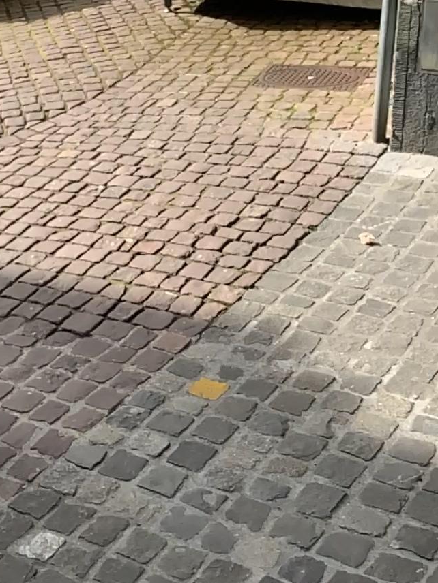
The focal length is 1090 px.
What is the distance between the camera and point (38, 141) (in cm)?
484

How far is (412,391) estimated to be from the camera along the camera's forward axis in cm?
294

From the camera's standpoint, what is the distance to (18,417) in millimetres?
2908

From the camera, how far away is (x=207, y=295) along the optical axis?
3.50 meters

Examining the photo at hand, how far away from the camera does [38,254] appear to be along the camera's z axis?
12.6 ft

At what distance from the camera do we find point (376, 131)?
4451mm

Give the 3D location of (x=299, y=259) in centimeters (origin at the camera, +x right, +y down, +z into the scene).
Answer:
(27, -11, 369)

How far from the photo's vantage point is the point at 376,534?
2422 mm

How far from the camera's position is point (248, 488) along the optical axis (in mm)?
2589

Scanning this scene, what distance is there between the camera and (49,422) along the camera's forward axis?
113 inches
